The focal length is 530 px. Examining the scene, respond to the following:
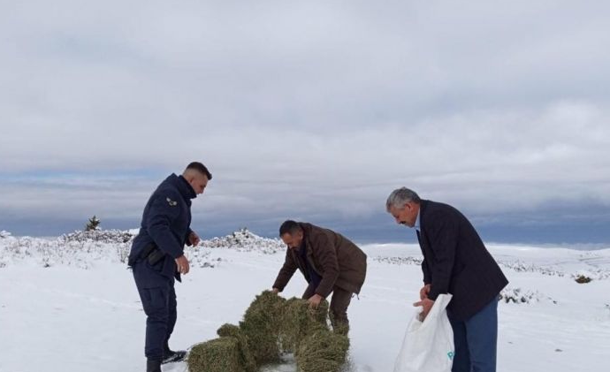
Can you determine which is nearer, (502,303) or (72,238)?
(502,303)

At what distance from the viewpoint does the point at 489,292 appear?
178 inches

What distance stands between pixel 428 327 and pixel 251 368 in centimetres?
194

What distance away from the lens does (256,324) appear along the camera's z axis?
5.83 m

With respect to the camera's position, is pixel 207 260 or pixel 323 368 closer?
pixel 323 368

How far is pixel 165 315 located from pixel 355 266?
2309 mm

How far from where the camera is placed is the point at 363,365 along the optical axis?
6204 mm

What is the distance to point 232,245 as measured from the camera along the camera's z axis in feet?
78.0

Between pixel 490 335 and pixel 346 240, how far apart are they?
2418 millimetres

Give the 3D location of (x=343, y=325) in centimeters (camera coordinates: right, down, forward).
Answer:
(43, 155, 593)

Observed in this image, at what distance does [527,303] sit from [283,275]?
343 inches

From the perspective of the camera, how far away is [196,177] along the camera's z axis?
5809 millimetres

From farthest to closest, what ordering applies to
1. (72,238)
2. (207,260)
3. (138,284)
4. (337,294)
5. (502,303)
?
(72,238), (207,260), (502,303), (337,294), (138,284)

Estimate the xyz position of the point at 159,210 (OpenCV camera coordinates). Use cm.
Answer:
(-146, 25, 538)

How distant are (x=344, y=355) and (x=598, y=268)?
21.3 m

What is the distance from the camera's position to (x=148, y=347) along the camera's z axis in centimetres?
532

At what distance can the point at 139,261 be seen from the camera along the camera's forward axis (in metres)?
5.51

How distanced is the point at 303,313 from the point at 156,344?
1502 millimetres

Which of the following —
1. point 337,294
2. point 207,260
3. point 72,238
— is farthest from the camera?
point 72,238

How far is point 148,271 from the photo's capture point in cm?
546

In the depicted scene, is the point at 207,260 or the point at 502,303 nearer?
the point at 502,303

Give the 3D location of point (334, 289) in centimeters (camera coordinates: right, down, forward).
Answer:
(36, 127, 657)

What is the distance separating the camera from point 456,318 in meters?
4.65
